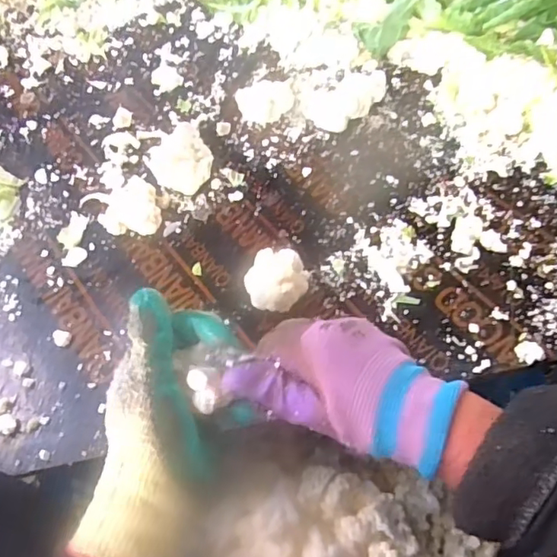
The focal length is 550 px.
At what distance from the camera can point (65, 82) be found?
0.75 m

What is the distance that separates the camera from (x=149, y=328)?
1.181ft

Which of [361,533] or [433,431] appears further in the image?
[361,533]

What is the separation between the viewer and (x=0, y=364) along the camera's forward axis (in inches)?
21.23

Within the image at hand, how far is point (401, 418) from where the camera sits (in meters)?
0.33

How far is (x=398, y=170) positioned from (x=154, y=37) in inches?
16.66

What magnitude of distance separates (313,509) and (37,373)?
304 mm

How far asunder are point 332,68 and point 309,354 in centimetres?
50.0

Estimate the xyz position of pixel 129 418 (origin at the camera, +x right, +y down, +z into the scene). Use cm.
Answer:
(-9.0, 8.5, 33.3)

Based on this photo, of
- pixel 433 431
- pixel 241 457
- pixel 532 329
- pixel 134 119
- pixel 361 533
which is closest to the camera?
pixel 433 431

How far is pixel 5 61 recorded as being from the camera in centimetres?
78.8

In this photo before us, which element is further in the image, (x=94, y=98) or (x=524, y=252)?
(x=94, y=98)

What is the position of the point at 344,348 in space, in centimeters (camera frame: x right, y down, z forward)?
(4.0, 4.3, 33.7)

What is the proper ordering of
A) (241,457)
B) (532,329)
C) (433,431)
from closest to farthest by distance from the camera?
(433,431) < (532,329) < (241,457)

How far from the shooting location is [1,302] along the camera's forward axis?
0.58 meters

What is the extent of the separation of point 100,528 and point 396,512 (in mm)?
358

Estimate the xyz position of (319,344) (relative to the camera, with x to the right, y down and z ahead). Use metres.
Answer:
(0.025, 0.040, 0.336)

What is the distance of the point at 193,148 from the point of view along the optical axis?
604 mm

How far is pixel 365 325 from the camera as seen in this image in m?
0.37

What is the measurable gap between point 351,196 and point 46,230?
0.34 m

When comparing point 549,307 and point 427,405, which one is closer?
point 427,405

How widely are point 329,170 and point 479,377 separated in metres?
0.28

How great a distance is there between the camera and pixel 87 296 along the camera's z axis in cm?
56.9
